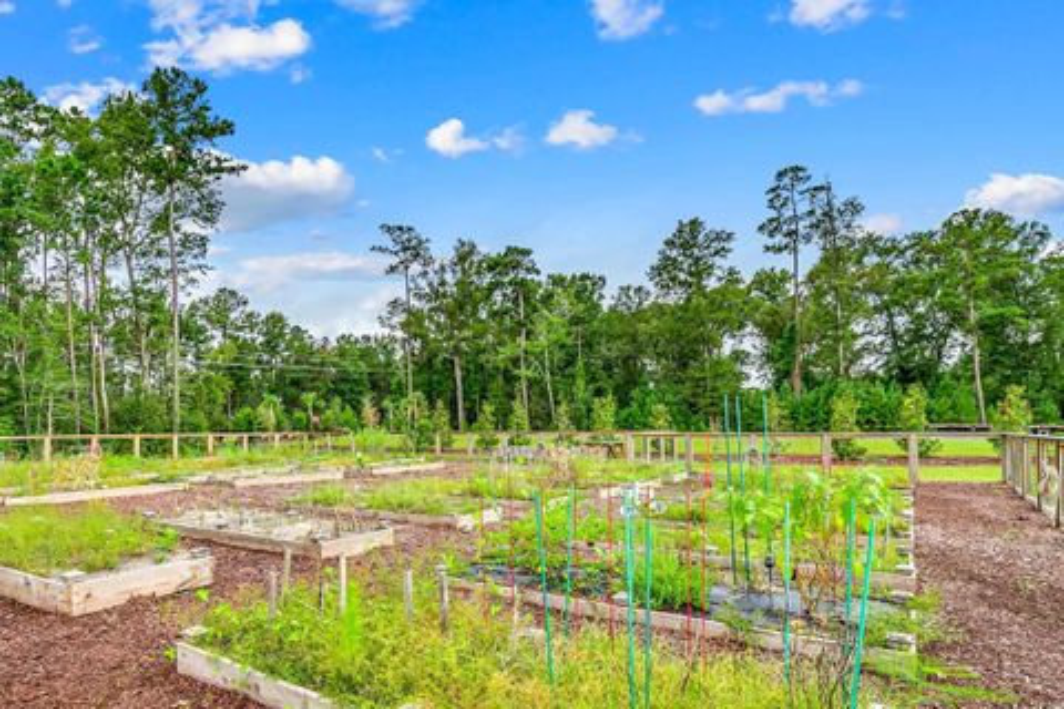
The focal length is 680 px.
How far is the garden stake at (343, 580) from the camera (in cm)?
359.0
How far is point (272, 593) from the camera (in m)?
3.67
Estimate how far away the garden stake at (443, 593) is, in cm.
343.9
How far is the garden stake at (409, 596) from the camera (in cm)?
351.4
